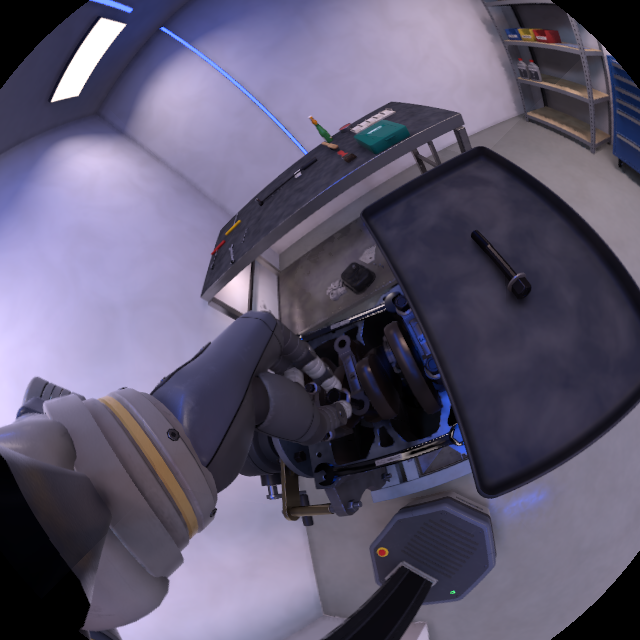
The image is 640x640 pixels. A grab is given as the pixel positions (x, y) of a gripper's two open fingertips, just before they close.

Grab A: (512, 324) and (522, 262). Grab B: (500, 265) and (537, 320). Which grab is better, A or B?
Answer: B

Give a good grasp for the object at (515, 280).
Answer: [[507, 273], [532, 309]]

